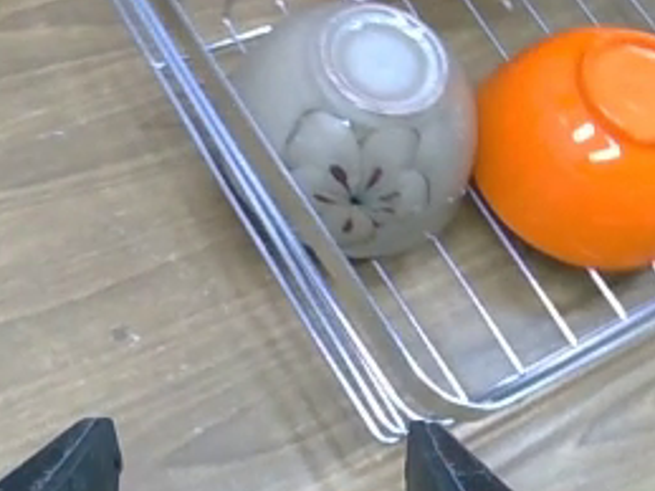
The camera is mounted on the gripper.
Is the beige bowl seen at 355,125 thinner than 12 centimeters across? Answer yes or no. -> Yes
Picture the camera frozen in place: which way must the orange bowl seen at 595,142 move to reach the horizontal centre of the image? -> Left
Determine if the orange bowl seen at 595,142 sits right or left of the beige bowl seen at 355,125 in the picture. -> Right
